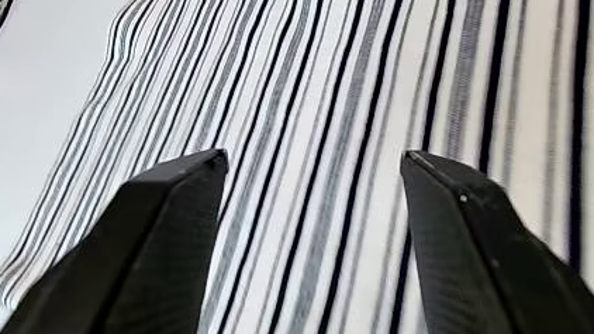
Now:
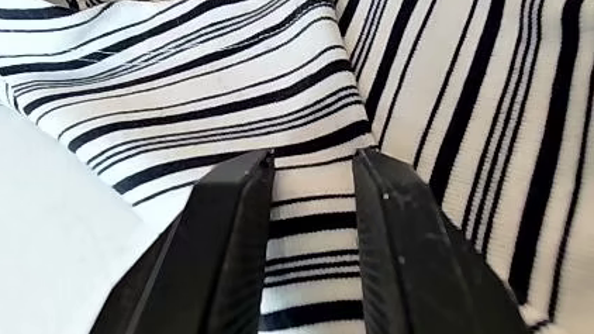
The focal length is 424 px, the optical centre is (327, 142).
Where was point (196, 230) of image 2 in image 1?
on the gripper
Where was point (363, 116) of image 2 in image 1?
moved
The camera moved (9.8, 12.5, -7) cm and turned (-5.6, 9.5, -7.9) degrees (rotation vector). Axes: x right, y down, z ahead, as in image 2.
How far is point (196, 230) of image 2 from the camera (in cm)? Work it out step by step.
Match in image 1: it moves with the camera, so can't triangulate
Estimated depth ~ 6.7 cm
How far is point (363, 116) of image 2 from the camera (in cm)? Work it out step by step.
Match in image 1: it moved, so can't triangulate
Estimated depth ~ 11.3 cm
